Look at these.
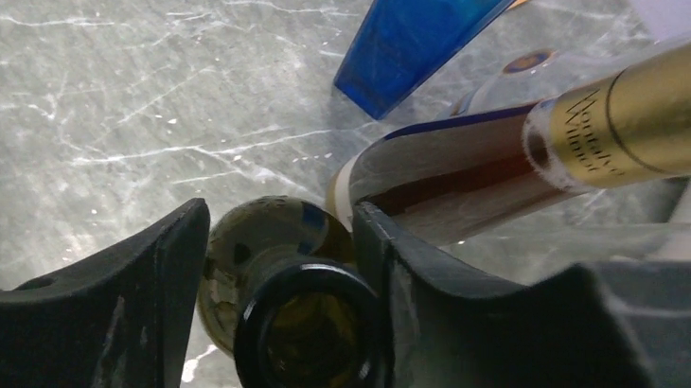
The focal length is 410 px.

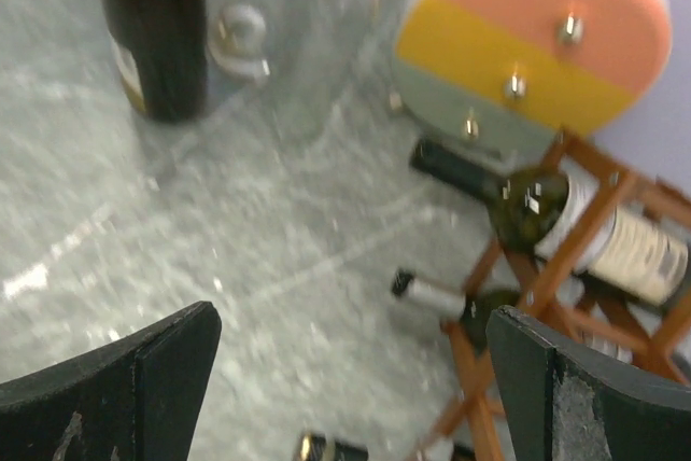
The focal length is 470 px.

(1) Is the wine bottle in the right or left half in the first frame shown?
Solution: Right.
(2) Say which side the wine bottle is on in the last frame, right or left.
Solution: Left.
